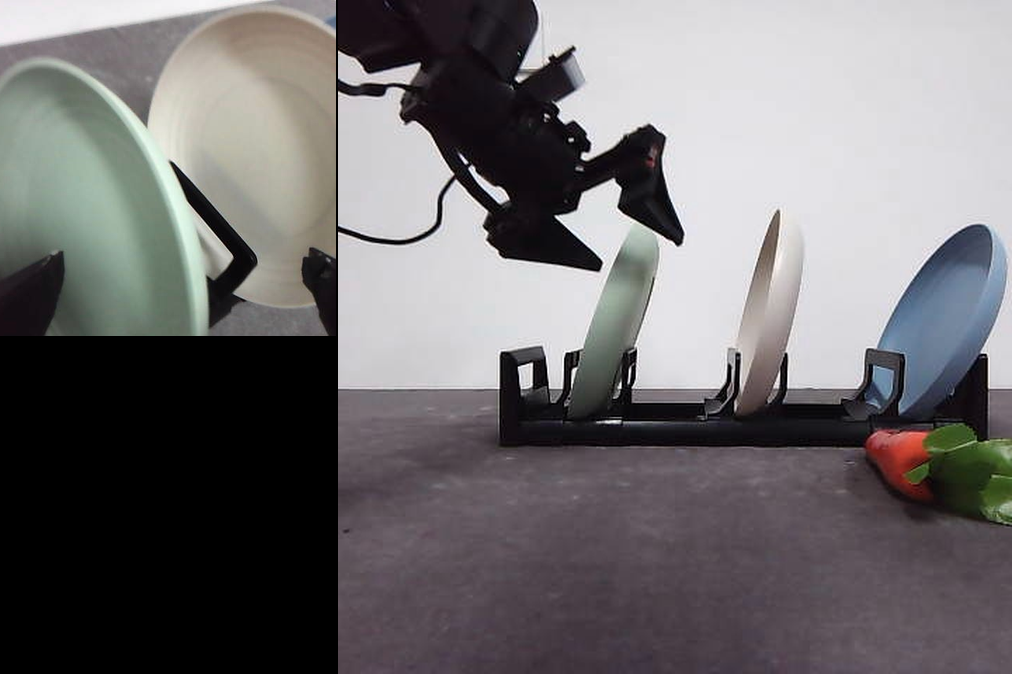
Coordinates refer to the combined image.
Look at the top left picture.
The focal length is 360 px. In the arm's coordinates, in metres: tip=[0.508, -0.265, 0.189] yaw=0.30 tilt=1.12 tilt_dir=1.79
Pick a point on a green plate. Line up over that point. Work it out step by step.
Green plate: at (79, 213)
Where the gripper would land: (185, 261)
Gap right in the picture ≈ -0.052 m
Gap up in the picture ≈ 0.058 m
Picture right, in the arm's axes = (cos(yaw), sin(yaw)) = (cos(0.30), sin(0.30)) = (0.955, 0.296)
Picture up, in the arm's axes = (-sin(yaw), cos(yaw)) = (-0.296, 0.955)
Move = gap right × picture right + gap up × picture up = -0.052 × (0.955, 0.296) + 0.058 × (-0.296, 0.955) = (-0.067, 0.040) m
Target = tip + move = (0.508, -0.265) + (-0.067, 0.040) = (0.441, -0.225) m
Length of the move = √((-0.067)² + 0.040²) = 0.078 m
Lined up before moving (within 0.02 m)? 0.078 ≥ 0.02, so no
